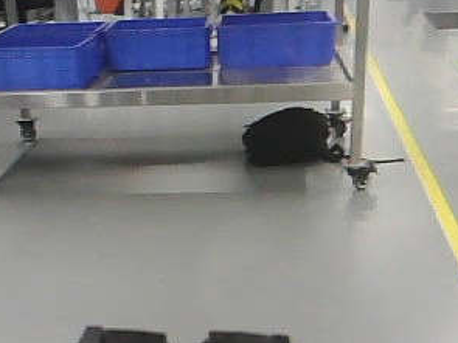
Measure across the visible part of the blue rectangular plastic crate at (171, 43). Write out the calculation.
True size ≈ 38.5 cm
Edges: (108, 46), (208, 42)
Size in pixels = sqrt((208 - 108)^2 + (46 - 42)^2) = 100 px
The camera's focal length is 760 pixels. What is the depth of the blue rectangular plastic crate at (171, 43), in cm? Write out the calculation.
Depth = focal length * true size / size in pixels = 760 * 38.5 / 100 = 292.6 cm
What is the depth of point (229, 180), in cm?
282.4
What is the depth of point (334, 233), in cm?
237.3
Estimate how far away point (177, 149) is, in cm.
317.2
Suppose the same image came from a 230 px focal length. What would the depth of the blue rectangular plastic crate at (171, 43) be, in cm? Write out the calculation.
Depth = focal length * true size / size in pixels = 230 * 38.5 / 100 = 88.5 cm
